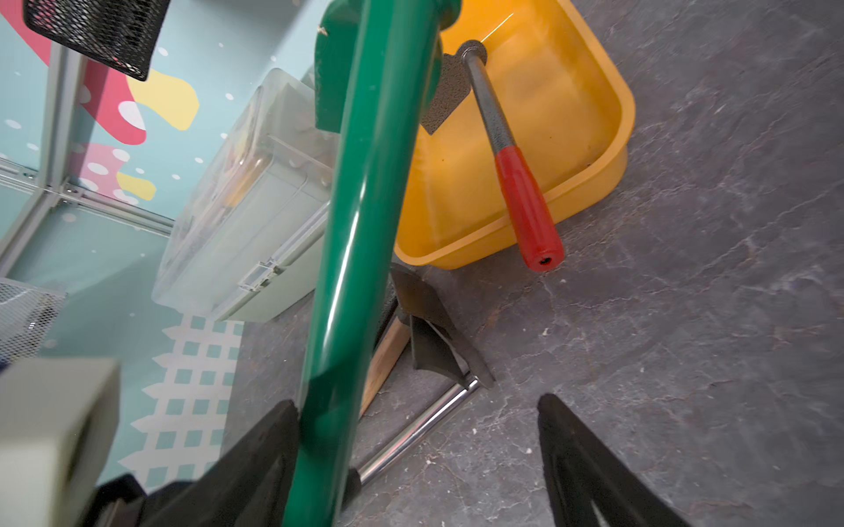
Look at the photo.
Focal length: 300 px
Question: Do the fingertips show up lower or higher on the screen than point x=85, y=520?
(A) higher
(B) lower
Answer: A

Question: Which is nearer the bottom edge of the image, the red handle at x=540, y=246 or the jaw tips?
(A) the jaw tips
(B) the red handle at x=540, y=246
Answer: A

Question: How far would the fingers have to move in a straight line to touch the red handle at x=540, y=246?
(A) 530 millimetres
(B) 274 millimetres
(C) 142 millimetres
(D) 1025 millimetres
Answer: C

